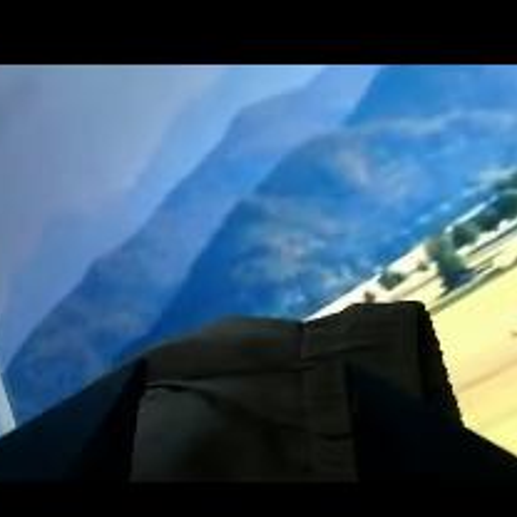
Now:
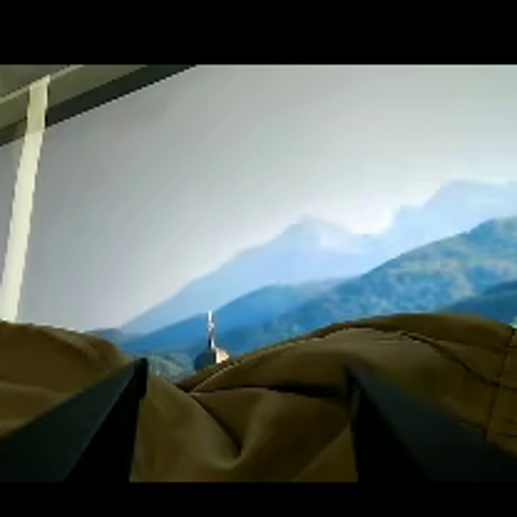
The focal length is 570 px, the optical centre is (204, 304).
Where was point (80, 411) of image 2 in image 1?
on the gripper
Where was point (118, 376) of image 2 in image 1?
on the gripper
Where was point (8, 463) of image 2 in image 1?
on the gripper
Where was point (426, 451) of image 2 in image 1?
on the gripper
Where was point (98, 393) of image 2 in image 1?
on the gripper
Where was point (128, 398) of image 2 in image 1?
on the gripper
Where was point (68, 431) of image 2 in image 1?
on the gripper
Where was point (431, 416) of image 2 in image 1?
on the gripper
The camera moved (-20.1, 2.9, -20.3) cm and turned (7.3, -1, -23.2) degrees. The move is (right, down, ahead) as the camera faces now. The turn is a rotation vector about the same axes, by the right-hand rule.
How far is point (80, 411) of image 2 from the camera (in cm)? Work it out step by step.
Same point in image 1: it moves with the camera, so can't triangulate
Depth ≈ 13.3 cm
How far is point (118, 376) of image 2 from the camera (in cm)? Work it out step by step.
Same point in image 1: it moves with the camera, so can't triangulate
Depth ≈ 15.9 cm
